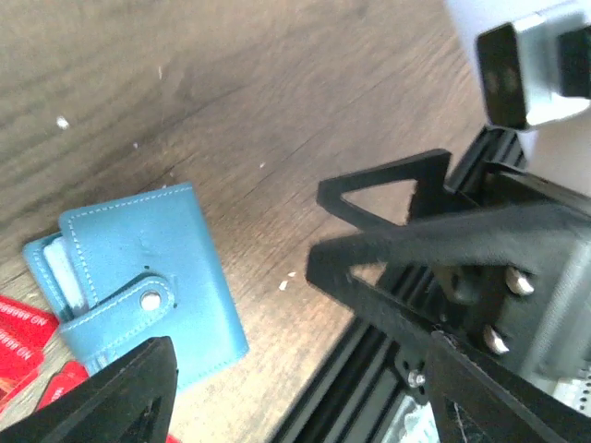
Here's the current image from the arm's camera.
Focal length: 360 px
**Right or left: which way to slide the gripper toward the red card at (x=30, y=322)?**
left

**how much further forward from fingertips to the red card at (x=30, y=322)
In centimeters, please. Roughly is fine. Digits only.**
6

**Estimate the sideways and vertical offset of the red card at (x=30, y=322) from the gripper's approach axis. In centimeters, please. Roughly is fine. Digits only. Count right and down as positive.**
[-13, 4]

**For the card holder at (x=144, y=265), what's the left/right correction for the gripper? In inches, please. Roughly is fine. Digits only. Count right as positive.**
-3

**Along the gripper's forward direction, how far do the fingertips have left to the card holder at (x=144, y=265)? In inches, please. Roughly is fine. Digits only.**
3

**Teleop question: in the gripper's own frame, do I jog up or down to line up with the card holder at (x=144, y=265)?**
down

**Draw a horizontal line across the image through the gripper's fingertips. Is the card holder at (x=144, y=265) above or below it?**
above

